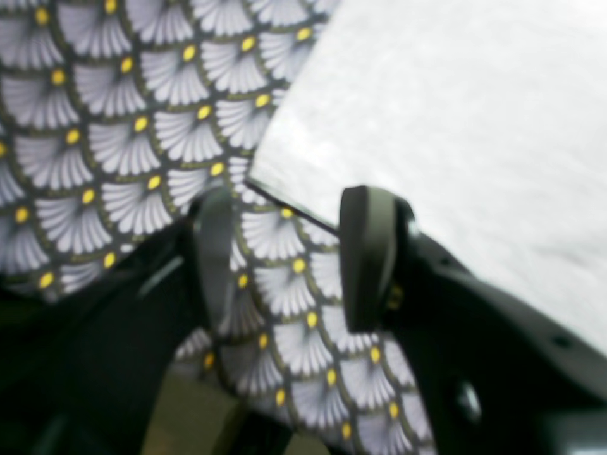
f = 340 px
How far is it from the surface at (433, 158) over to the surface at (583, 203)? ~9.4 cm
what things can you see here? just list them white material, patterned fabric, two dark gripper fingers
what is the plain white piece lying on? it's lying on a dark fabric with a fan-shaped pattern and yellow dots.
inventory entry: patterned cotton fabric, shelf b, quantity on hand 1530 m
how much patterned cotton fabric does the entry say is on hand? the entry says 1530 m is on hand.
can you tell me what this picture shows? a close-up from a gripper's camera, with two dark fingers over a plain white piece of material that lies on a dark fabric patterned with pale fans and yellow dots.
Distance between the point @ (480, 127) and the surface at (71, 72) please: ~20.1 cm
